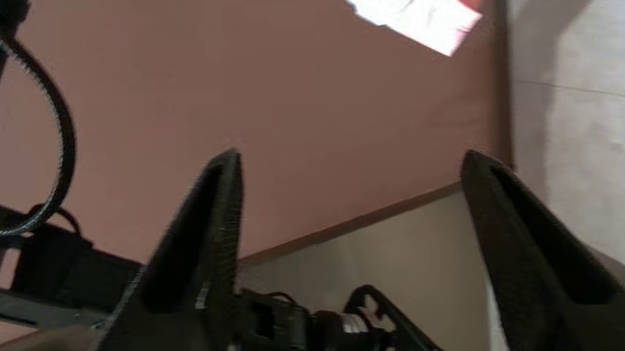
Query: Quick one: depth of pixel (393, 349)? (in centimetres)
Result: approximately 64.4 centimetres
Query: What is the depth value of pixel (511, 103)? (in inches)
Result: approximately 36.4 inches
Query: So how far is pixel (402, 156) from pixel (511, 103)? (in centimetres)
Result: approximately 25.3 centimetres
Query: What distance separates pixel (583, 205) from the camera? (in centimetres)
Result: approximately 82.8 centimetres
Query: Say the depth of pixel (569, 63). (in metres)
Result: approximately 0.769 metres
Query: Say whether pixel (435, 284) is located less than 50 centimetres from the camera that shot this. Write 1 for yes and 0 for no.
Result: 0
